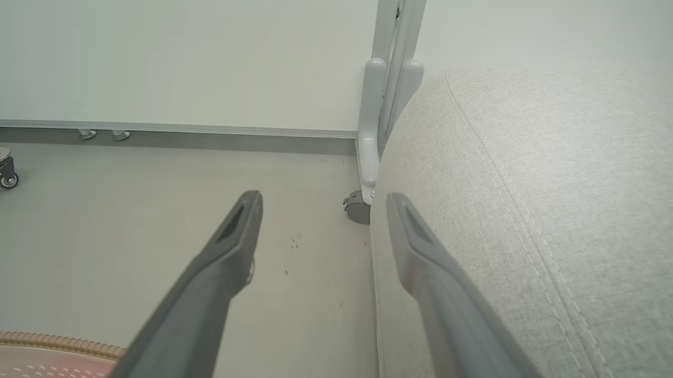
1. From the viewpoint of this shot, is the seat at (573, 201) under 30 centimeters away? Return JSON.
{"answer": true}
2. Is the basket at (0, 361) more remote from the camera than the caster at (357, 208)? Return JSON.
{"answer": false}
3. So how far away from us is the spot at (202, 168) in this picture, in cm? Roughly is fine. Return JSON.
{"answer_cm": 67}
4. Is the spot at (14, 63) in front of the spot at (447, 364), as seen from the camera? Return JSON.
{"answer": false}
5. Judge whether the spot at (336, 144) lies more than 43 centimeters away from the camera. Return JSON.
{"answer": true}
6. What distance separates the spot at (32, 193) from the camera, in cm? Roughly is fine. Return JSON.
{"answer_cm": 58}
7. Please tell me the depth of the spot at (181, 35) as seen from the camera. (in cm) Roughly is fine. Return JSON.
{"answer_cm": 53}
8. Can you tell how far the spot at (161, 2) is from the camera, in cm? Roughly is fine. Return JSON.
{"answer_cm": 49}
